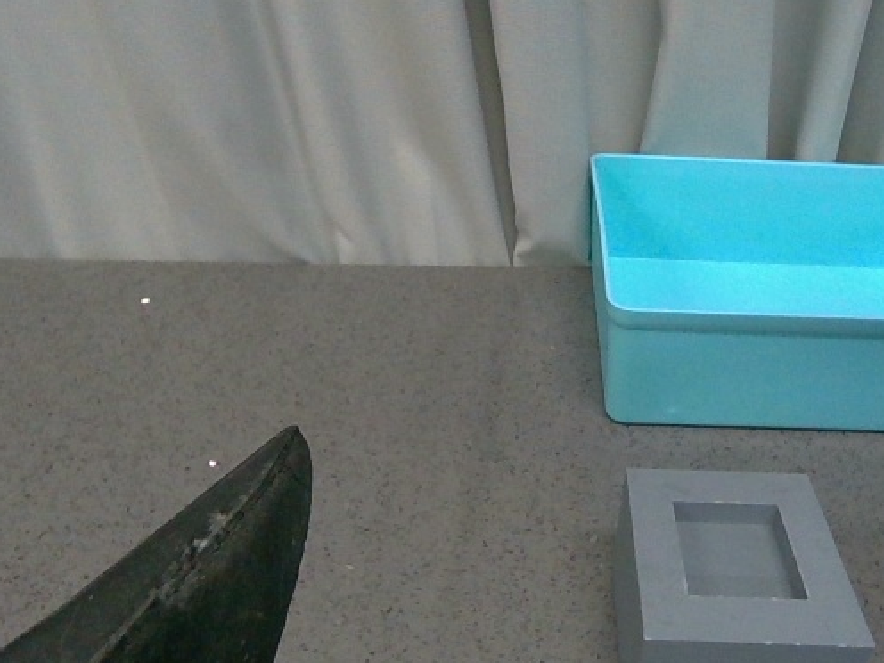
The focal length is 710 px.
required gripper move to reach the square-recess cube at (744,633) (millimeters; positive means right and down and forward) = 74, 182, 100
